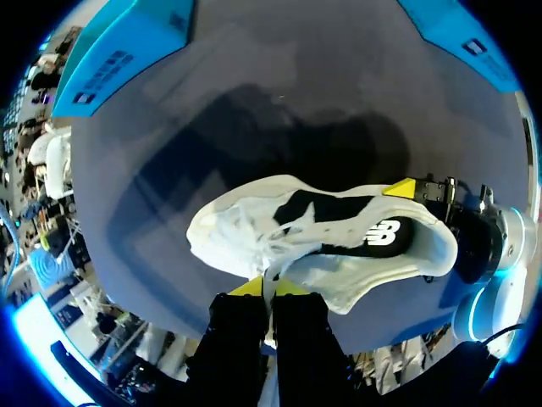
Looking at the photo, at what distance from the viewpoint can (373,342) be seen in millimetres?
263

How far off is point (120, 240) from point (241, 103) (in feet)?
1.29

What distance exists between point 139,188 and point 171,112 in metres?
0.15

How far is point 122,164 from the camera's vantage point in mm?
254

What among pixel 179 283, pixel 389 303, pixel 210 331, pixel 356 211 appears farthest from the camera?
pixel 179 283

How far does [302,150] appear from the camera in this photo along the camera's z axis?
0.20 m

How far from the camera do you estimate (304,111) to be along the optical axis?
0.19 m

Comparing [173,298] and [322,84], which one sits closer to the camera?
[322,84]

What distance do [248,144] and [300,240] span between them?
0.14 metres

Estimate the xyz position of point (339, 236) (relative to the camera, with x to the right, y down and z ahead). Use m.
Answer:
(0.047, 0.019, 0.114)

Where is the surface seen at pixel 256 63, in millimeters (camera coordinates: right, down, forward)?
(-17, -188, 177)

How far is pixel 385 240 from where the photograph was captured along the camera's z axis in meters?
0.17

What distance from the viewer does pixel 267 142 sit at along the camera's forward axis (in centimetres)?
20.5

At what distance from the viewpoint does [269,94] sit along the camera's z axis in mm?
188

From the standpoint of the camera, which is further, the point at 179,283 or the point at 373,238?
the point at 179,283

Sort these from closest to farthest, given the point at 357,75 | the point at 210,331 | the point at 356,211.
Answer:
1. the point at 210,331
2. the point at 356,211
3. the point at 357,75

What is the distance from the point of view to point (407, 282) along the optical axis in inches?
8.57

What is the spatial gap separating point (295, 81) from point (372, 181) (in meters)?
0.16

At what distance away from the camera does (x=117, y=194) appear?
0.28m

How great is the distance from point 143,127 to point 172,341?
5.872ft

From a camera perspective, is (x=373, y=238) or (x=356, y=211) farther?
(x=373, y=238)

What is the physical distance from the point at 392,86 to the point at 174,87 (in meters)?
0.31

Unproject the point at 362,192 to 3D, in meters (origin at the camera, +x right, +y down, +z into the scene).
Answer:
(0.109, -0.018, 0.191)
